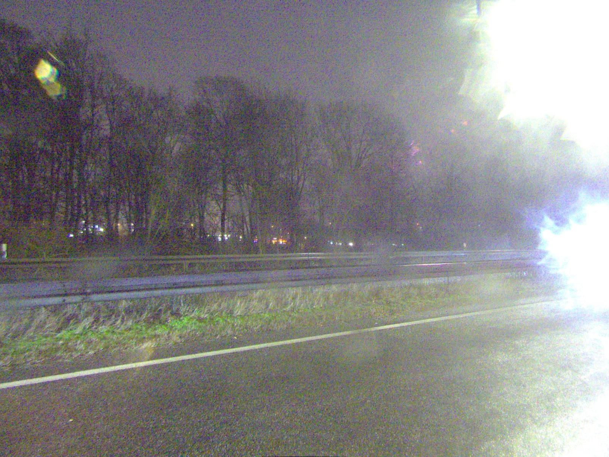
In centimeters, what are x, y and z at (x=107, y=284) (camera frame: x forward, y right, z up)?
(526, -277, -76)

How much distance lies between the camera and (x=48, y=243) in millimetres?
19589

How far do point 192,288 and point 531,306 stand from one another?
6489 millimetres

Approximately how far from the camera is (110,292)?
5256mm

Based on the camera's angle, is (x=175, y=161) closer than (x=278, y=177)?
Yes

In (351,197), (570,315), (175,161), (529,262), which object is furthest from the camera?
(351,197)

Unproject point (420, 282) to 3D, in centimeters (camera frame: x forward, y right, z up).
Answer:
(919, 285, -128)

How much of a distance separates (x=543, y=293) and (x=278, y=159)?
57.7 feet

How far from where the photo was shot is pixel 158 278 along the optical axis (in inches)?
219

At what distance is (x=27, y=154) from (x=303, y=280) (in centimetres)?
2633

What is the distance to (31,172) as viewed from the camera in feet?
83.3

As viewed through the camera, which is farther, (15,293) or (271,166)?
(271,166)

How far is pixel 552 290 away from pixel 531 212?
28575 millimetres

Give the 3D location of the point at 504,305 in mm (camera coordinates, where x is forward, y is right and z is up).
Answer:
(7437, 3982, -1478)

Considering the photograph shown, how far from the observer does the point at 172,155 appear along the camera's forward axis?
68.3 ft

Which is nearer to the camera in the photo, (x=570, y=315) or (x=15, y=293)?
(x=15, y=293)

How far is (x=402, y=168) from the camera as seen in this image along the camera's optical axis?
41.0 m

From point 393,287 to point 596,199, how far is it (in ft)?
38.2

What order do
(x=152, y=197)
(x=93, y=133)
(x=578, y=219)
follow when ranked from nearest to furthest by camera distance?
1. (x=578, y=219)
2. (x=152, y=197)
3. (x=93, y=133)

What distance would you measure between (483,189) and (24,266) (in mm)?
53416

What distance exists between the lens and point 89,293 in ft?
16.8

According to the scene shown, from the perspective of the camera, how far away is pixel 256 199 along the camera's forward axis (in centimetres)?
2606

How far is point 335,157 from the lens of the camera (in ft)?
71.1
